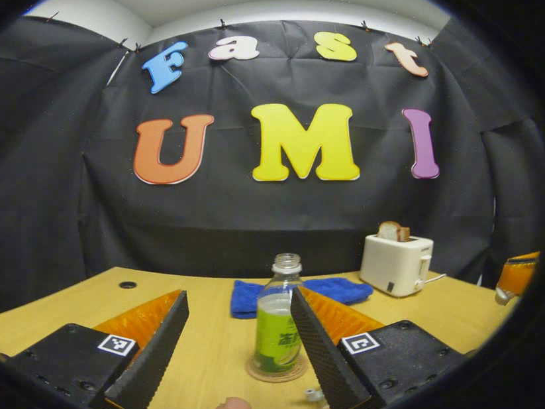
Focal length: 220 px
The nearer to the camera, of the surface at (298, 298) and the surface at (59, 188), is the surface at (298, 298).
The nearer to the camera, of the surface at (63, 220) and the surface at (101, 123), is the surface at (63, 220).
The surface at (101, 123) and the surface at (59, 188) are 34.6 cm apart.
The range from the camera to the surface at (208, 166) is 61.4 cm.
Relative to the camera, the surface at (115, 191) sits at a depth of 57.8 cm.
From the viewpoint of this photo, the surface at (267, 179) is 61.3 cm away.
